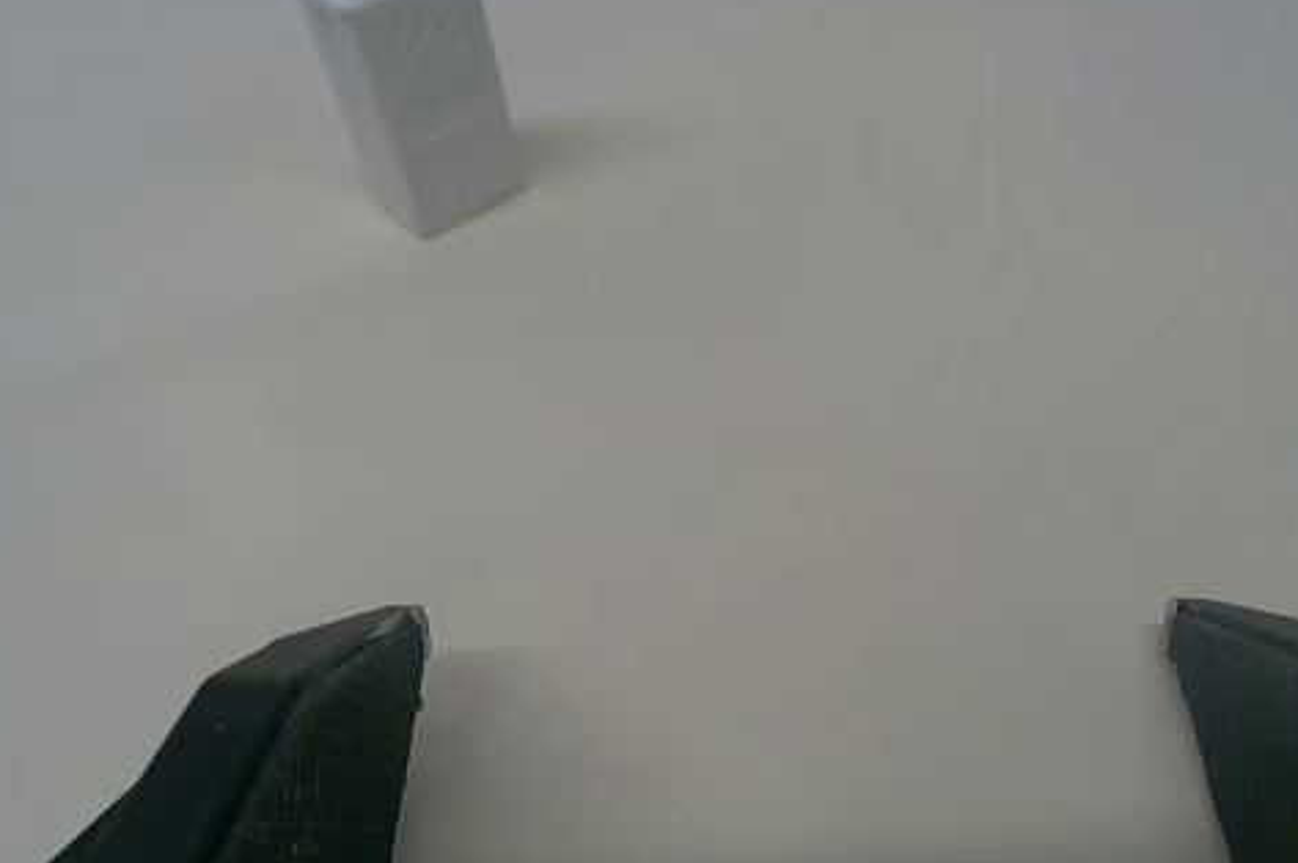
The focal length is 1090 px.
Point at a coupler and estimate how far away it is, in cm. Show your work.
Pixel: (411, 89)
Edge pixels: (339, 111), (495, 57)
Apparent size = √((495 - 339)² + (111 - 57)²) = 165 px
Physical size ≈ 2.2 cm
Depth = focal length · physical size / apparent size = 1090 · 2.2 / 165 = 14.5 cm
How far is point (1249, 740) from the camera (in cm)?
8.3
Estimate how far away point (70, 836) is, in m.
0.097
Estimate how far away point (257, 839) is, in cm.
6.5
